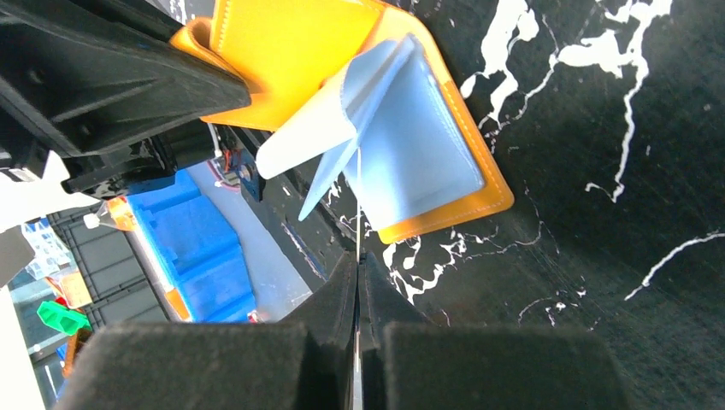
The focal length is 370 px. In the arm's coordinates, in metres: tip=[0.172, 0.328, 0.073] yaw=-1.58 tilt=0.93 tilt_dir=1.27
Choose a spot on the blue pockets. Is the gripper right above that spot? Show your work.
Blue pockets: pixel (410, 146)
Where the gripper would land: (446, 207)
Gap right in the image ≈ -0.023 m
Gap up in the image ≈ 0.024 m
Image right, in the arm's axes = (cos(yaw), sin(yaw)) = (cos(-1.58), sin(-1.58)) = (-0.009, -1.000)
Image up, in the arm's axes = (-sin(yaw), cos(yaw)) = (1.000, -0.009)
Move = gap right · image right + gap up · image up = -0.023 · (-0.009, -1.000) + 0.024 · (1.000, -0.009) = (0.024, 0.023) m
Goal = tip + move = (0.172, 0.328) + (0.024, 0.023) = (0.196, 0.351) m
Length of the move = √(0.024² + 0.023²) = 0.033 m
Lined up (within 0.02 m)? 0.033 ≥ 0.02, so no
